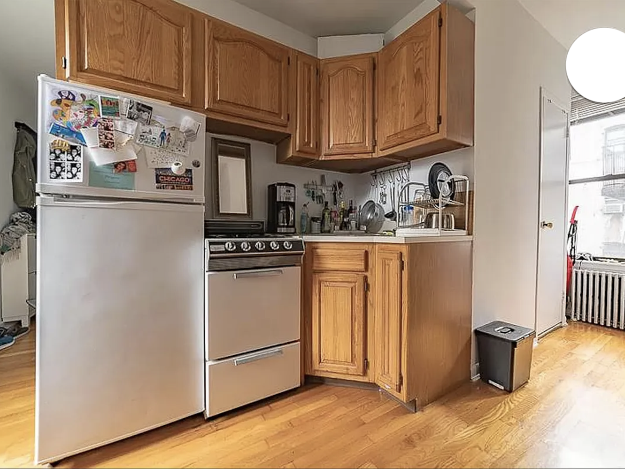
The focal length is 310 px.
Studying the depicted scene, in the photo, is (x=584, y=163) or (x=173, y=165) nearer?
(x=173, y=165)

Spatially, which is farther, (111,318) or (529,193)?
(529,193)

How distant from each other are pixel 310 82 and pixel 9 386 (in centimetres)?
271

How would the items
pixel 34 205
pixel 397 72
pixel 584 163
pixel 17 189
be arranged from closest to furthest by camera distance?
pixel 34 205 < pixel 17 189 < pixel 397 72 < pixel 584 163

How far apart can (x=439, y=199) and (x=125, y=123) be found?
1691 millimetres

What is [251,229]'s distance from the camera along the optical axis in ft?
7.47

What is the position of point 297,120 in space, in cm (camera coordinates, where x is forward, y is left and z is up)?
(221, 10, 80)

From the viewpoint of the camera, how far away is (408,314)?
1663mm

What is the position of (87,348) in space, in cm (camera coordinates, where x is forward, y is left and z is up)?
(135, 95, -48)

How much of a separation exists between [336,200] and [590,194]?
2677mm

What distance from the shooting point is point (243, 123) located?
199cm

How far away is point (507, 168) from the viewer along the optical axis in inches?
86.2

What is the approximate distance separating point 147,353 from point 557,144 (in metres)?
3.45

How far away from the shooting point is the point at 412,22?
7.27ft

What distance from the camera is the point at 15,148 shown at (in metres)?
1.40

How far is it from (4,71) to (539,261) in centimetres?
355

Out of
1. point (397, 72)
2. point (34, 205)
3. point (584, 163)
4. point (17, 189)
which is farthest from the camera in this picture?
point (584, 163)

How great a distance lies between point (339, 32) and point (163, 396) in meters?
2.69

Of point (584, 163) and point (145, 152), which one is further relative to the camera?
point (584, 163)

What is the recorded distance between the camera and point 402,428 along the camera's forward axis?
153 cm

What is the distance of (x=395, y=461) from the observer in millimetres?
1309

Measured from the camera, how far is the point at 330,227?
263 cm

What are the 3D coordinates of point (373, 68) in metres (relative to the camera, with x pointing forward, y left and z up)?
(2.25, -0.44, 1.20)
